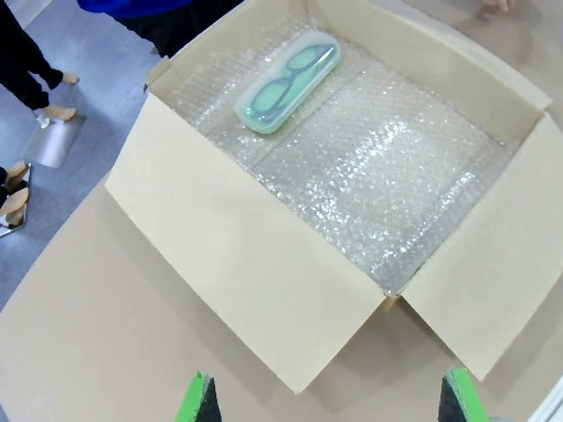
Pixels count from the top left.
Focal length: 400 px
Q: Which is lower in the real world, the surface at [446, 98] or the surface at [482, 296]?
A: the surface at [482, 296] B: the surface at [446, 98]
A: B
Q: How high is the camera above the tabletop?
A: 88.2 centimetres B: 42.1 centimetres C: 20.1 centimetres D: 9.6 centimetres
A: B
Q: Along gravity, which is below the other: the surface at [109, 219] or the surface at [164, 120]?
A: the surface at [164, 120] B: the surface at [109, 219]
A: B
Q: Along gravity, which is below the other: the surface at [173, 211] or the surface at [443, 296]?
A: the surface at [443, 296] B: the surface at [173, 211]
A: B
